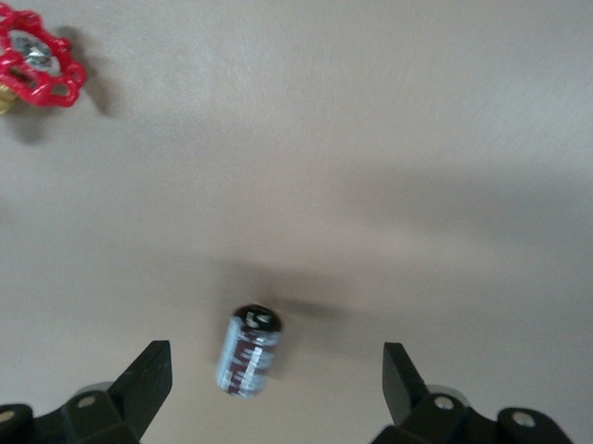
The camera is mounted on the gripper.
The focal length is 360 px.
Distance from the small dark cylindrical capacitor at <249, 352> to the surface at <534, 171>? 7 inches.
what is distance of the surface at <540, 46> to the camera 7 inches.
Determine whether the surface at <69, 229> is positioned at a distance of less than 20 inches from the camera. Yes.
What's the depth of the surface at <242, 164> in this frame? 8 inches.
Between the surface at <170, 220> and the surface at <560, 242>, which is at greater depth? The surface at <170, 220>.
the depth at the small dark cylindrical capacitor at <249, 352>? 8 inches.
Say the depth of the surface at <534, 171>. 7 inches.
Could you estimate how far the surface at <514, 329> is from the camera? 8 inches.
